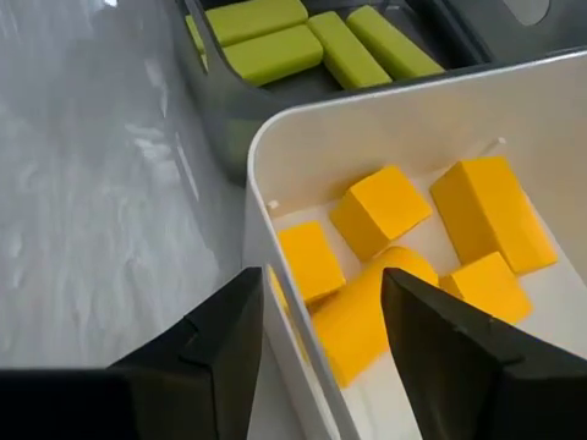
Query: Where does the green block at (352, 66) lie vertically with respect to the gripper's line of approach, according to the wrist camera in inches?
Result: 2.3 up
